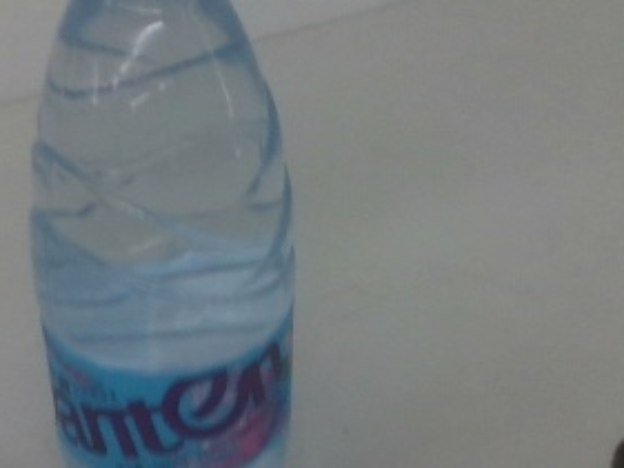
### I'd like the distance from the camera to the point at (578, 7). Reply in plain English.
It's 63.0 cm away.

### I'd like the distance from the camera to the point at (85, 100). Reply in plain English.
It's 20.8 cm away.

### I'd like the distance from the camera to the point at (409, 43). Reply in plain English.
It's 58.2 cm away.

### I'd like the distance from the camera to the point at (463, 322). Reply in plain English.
It's 36.8 cm away.

